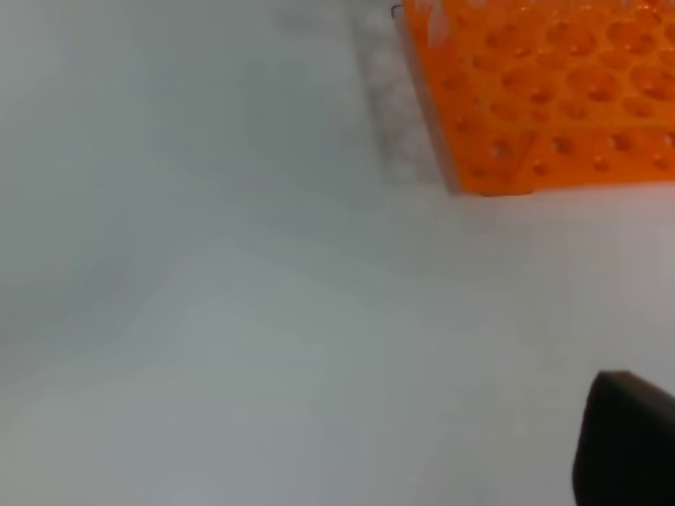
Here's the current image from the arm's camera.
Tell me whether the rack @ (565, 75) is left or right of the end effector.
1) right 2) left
1
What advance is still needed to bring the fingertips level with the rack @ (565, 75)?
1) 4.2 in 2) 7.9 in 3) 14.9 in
3
